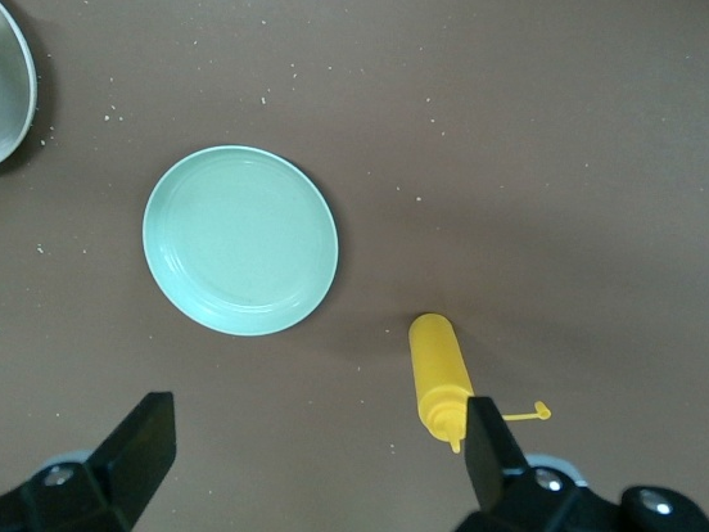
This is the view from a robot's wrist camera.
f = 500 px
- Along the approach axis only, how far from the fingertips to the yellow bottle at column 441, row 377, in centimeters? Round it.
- About 24 centimeters.
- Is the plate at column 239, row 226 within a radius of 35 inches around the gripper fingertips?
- yes
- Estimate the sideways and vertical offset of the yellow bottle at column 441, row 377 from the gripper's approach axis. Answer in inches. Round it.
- It's 3 inches right and 4 inches down.
